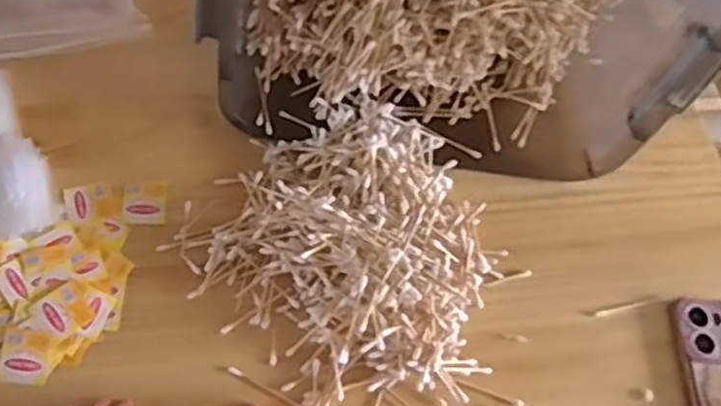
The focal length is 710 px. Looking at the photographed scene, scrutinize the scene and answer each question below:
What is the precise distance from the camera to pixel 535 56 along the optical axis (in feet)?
2.266

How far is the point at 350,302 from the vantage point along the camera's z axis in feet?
1.885

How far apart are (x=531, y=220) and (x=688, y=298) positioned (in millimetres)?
144

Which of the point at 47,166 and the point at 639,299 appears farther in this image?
the point at 639,299

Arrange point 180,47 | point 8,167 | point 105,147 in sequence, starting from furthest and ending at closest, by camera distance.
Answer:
point 180,47 → point 105,147 → point 8,167

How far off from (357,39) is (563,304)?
290mm

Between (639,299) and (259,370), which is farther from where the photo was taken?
(639,299)

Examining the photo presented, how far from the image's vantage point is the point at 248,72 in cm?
66.2

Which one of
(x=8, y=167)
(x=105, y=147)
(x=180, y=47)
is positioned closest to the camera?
(x=8, y=167)

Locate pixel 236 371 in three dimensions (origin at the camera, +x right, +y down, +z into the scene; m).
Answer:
(-0.102, 0.138, 0.573)

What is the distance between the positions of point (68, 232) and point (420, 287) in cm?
30.1

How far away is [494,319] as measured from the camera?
0.638 m

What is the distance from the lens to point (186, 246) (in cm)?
60.6

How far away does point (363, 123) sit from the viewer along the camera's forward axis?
653 mm

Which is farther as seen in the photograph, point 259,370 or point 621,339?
point 621,339

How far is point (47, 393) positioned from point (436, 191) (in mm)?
375

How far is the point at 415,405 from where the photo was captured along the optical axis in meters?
0.597

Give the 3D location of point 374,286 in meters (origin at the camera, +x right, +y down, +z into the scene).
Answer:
(0.008, 0.065, 0.574)

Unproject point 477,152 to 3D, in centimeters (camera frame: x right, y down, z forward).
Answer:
(10.4, -4.8, 69.4)

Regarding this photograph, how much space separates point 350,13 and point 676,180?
1.180 feet

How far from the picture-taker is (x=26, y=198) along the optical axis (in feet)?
1.857

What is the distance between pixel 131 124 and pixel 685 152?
0.538m

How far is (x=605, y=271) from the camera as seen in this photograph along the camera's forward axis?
684mm
